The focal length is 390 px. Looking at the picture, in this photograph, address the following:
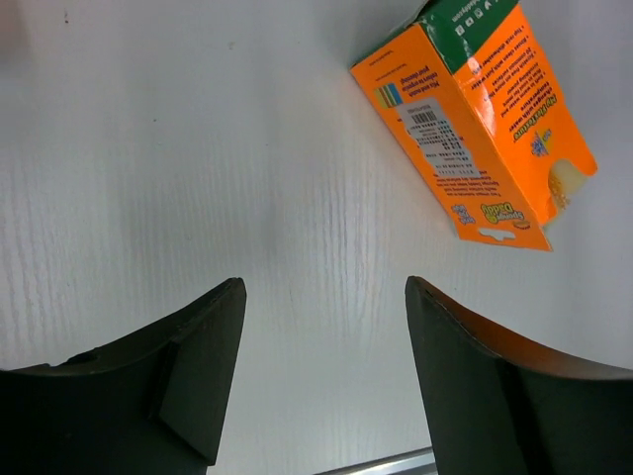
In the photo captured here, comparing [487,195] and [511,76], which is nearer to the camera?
[511,76]

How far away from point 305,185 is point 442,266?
0.359 feet

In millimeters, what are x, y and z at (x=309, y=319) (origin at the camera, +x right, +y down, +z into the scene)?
(-8, 50, 238)

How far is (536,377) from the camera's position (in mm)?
56

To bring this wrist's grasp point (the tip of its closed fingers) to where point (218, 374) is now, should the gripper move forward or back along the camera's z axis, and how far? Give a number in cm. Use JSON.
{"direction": "back", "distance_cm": 3.5}

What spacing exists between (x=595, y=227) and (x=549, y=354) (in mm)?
277

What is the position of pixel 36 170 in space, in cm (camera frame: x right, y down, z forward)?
(-13.9, -3.3, 18.5)

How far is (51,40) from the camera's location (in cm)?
17.9

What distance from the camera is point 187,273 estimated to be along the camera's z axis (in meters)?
0.213

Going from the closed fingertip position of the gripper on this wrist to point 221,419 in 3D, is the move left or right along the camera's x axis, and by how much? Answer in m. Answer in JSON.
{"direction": "left", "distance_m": 0.032}

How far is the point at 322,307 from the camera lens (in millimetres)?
239

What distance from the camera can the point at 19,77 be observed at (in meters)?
0.178

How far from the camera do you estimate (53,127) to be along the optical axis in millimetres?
185

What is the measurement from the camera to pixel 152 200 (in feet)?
0.664

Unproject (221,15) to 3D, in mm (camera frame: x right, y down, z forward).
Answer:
(-52, -115, 198)

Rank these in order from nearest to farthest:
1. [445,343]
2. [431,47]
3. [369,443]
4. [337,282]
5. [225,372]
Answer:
[445,343] → [225,372] → [431,47] → [337,282] → [369,443]

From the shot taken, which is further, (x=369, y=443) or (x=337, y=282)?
(x=369, y=443)

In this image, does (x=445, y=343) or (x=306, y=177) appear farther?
(x=306, y=177)

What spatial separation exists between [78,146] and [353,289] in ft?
0.555

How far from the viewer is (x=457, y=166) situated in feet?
0.678

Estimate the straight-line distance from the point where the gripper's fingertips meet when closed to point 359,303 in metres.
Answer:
0.102

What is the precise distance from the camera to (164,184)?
20.3 centimetres

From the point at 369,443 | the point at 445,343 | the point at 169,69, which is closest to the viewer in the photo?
the point at 445,343

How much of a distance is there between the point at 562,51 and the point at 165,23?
0.253 meters

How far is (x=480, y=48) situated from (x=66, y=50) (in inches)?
7.49

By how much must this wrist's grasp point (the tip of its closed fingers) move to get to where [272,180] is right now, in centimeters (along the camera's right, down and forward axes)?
(-2.9, -5.2, 6.9)

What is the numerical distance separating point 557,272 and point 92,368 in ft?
1.028
